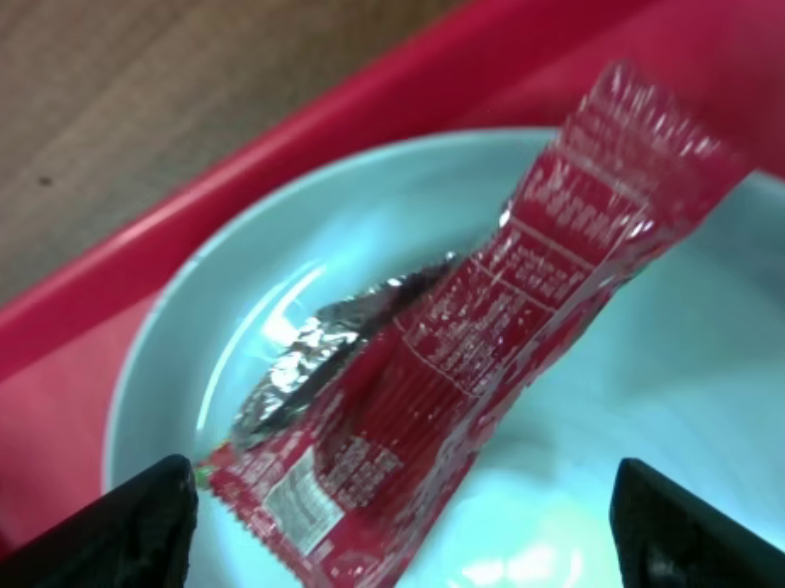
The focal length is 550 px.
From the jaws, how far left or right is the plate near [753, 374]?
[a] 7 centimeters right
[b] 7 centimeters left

a

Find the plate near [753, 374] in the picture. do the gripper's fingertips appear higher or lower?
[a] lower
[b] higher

a

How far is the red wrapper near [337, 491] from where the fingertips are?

2 centimeters

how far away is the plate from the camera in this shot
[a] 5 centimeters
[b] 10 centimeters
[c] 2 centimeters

b

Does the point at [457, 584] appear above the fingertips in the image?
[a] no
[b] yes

a

